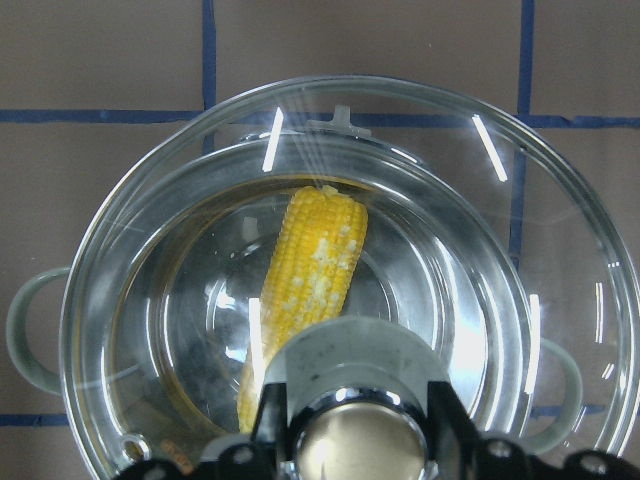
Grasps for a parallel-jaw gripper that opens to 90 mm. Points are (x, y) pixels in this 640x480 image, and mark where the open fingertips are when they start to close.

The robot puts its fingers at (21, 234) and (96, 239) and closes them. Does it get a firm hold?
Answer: No

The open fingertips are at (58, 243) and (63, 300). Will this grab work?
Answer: No

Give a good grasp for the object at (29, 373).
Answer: [[40, 255], [84, 383]]

